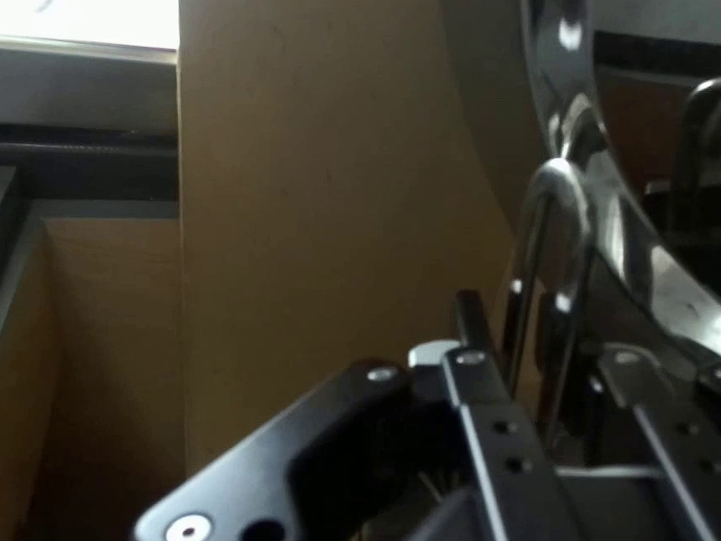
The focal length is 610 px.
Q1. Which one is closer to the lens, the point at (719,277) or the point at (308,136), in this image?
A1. The point at (719,277) is closer to the camera.

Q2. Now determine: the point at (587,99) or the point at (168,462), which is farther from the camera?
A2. The more distant is the point at (168,462).

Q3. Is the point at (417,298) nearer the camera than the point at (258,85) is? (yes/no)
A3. no

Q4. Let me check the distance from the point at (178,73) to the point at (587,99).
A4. Estimated: 7.3in.

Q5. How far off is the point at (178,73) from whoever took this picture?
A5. 10.7in, roughly.

